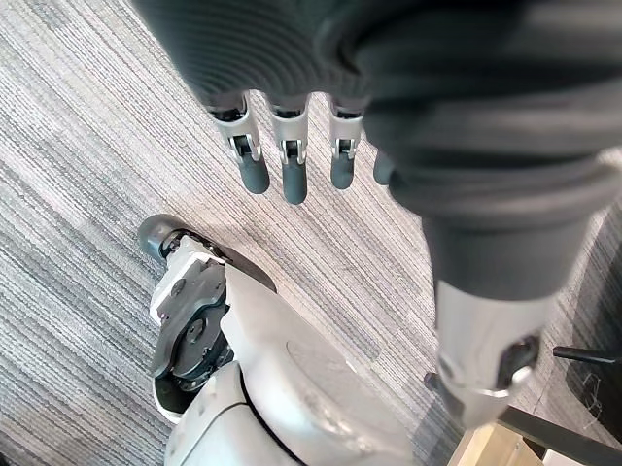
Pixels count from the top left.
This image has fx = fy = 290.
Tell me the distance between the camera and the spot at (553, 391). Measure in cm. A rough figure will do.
63
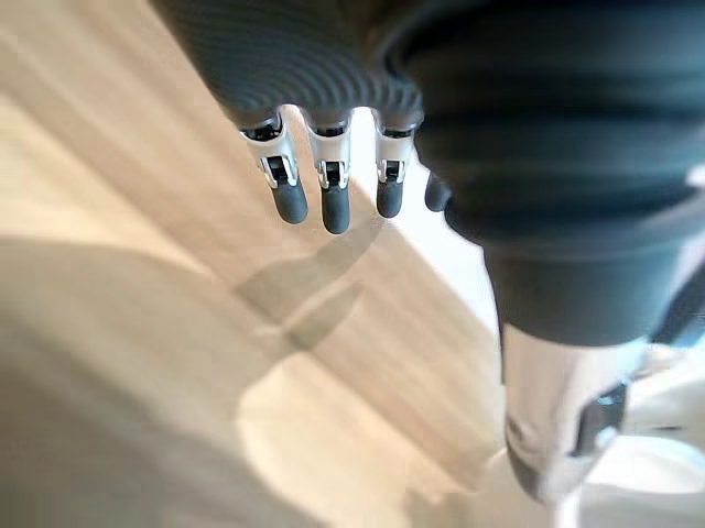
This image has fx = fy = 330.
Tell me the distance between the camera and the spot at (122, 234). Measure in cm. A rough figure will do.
11
